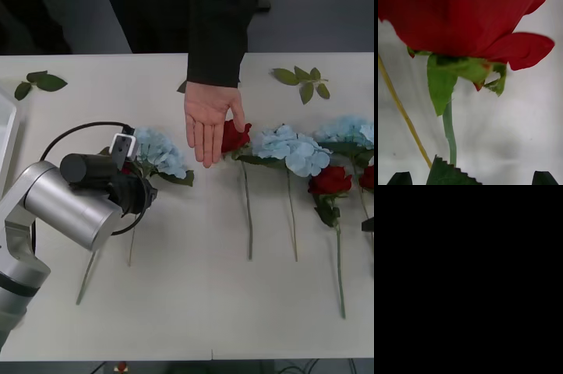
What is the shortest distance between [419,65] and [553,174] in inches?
5.34

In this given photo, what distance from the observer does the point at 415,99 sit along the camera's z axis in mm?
109

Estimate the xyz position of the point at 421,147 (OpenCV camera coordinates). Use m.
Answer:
(-0.039, 0.044, 0.117)

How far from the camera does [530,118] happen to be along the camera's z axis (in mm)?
112

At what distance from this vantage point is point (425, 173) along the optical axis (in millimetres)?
122

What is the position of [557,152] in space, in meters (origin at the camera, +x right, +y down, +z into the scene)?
(0.069, 0.048, 0.117)

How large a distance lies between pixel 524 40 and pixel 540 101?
0.04 metres

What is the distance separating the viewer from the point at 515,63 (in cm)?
10.3

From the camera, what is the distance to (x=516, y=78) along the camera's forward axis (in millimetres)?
106

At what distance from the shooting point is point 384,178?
0.12m

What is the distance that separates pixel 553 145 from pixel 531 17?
95 mm

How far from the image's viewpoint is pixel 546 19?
99 millimetres

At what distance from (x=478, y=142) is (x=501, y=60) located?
0.206 ft

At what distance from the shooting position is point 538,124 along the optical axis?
113 millimetres

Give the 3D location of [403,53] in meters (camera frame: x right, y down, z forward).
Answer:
(-0.045, -0.026, 0.103)

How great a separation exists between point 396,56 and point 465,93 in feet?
0.17

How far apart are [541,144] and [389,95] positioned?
0.396 ft

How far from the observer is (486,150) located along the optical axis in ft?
0.38
